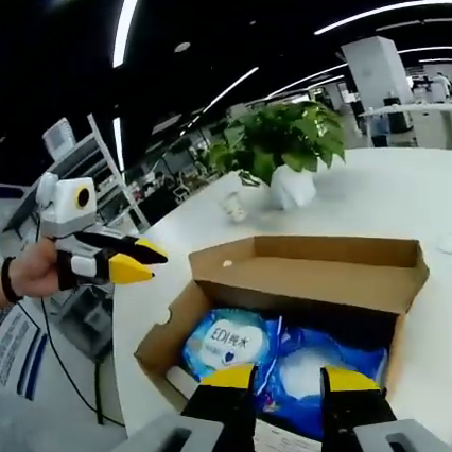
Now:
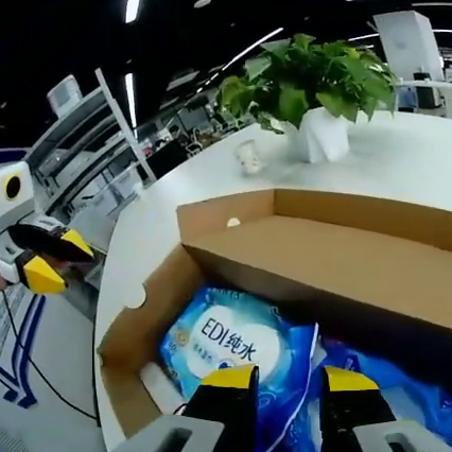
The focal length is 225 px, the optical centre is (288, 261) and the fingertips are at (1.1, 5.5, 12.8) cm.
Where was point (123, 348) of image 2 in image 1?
[155, 354]
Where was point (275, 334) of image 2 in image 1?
[260, 330]
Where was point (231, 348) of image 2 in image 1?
[233, 343]
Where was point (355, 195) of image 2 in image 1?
[313, 236]
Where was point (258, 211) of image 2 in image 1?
[244, 254]
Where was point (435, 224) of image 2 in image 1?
[370, 249]
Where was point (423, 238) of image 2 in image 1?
[362, 259]
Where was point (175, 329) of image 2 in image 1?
[191, 339]
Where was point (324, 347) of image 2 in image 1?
[288, 331]
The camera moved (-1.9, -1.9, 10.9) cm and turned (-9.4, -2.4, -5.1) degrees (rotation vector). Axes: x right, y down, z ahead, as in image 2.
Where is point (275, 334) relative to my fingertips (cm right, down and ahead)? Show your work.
Same point in image 1: (260, 330)
Lens distortion: small
Corrected for the turn = (260, 330) rotated by (9.4, 2.4, 5.1) degrees = (266, 289)
Disparity in y = 289 - 334 = -45 px
Pixels from centre = 289 - 261 = 28 px
Depth = (focal length * move down - pixels from centre * move ahead) / disparity = (225 * (-1.9) - 28 * 10.9) / (-45) = (-427.5 - 305.2) / (-45) = -732.7 / (-45) = 16.3 cm
Right of the camera ≈ -1.0 cm
Down from the camera ≈ 5.5 cm
From the fingertips = (right, down, depth) - fingertips = (-1.0, 5.5, 16.3) - (1.1, 5.5, 12.8) = (-2.1, 0.0, 3.5) cm
Is that point where the fingertips would close? no
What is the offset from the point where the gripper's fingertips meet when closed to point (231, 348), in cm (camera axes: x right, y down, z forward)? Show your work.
Same point in image 1: (233, 343)
Lens distortion: small
Corrected for the turn = (233, 343) rotated by (9.4, 2.4, 5.1) degrees = (240, 298)
Disparity in y = 298 - 348 = -50 px
Pixels from centre = 298 - 261 = 37 px
Depth = (focal length * move down - pixels from centre * move ahead) / disparity = (225 * (-1.9) - 37 * 10.9) / (-50) = (-427.5 - 403.3) / (-50) = -830.8 / (-50) = 16.6 cm
Right of the camera ≈ -4.5 cm
Down from the camera ≈ 6.9 cm
From the fingertips = (right, down, depth) - fingertips = (-4.5, 6.9, 16.6) - (1.1, 5.5, 12.8) = (-5.6, 1.4, 3.8) cm
Is that point where the fingertips would close? no
